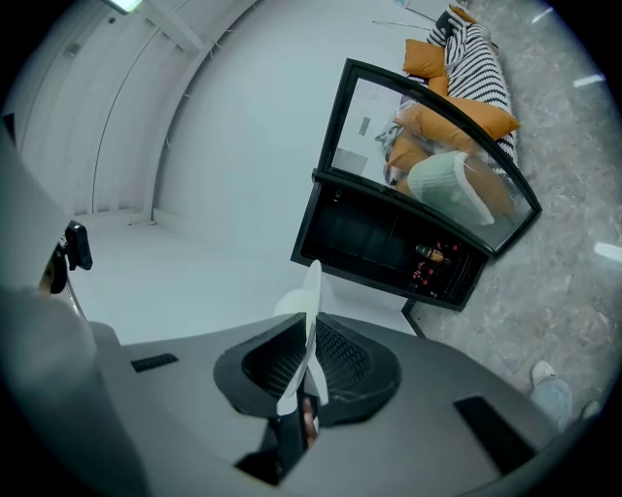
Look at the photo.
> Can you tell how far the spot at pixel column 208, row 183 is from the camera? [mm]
about 1010 mm
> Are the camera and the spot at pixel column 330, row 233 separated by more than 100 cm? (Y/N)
N
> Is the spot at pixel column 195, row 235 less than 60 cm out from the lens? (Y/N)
N
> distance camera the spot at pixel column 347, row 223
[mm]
about 814 mm
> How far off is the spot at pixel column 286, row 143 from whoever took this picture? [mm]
about 876 mm
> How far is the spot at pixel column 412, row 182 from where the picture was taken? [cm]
about 65.4 cm
